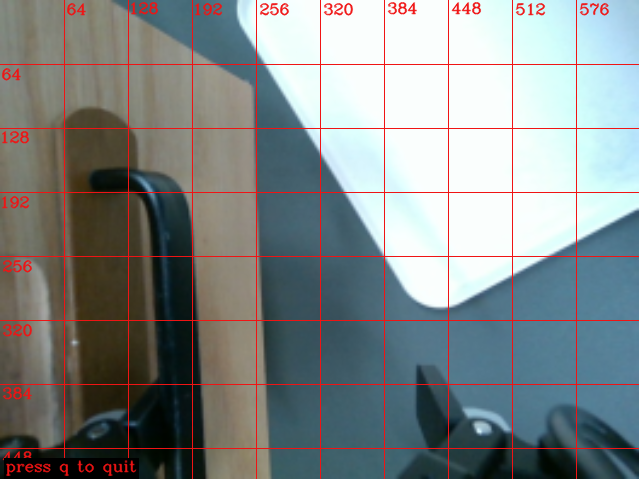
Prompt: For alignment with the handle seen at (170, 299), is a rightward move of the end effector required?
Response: no

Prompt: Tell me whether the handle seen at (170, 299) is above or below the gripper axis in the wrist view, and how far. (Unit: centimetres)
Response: 4 cm up

